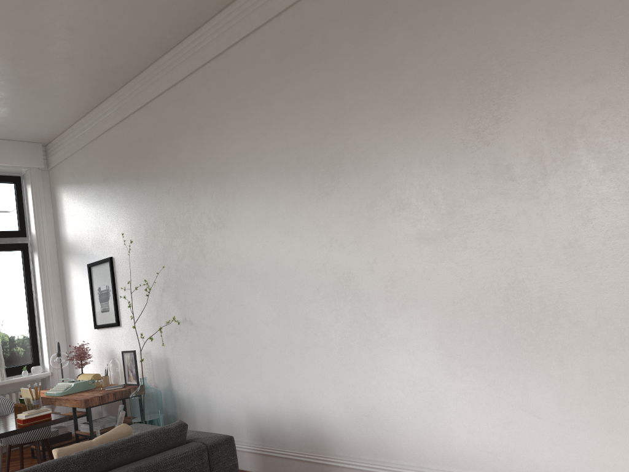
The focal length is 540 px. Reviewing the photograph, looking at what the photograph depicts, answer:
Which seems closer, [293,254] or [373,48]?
[373,48]

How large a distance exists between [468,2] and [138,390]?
445 centimetres

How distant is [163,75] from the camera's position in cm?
545

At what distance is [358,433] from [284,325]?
3.37 feet

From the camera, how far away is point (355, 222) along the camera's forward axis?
12.6ft

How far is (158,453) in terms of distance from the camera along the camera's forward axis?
3203 millimetres

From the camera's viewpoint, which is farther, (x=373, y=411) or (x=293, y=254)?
(x=293, y=254)

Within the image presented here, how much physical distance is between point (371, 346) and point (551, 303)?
1.28 meters

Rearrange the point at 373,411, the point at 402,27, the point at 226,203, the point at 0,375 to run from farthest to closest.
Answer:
the point at 0,375 → the point at 226,203 → the point at 373,411 → the point at 402,27

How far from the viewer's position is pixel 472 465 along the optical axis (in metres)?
3.29

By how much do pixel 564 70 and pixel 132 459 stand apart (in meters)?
3.18

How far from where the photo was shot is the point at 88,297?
688cm

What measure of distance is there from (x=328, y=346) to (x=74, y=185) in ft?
15.2

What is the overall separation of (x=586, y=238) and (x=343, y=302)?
5.61 ft

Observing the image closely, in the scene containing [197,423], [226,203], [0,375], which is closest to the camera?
[226,203]

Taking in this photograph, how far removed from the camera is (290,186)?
14.0 ft

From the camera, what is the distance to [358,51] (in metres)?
3.76

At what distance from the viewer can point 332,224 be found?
3994 millimetres

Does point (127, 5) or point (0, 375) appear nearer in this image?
point (127, 5)

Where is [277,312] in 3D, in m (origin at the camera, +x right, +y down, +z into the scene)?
(-0.30, 0.53, 4.45)

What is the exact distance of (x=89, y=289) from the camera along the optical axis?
6859 mm

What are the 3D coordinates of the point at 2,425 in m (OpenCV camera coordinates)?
(-2.50, 1.43, 4.37)

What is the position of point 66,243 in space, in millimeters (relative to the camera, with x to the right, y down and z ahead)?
(-3330, -56, 7299)
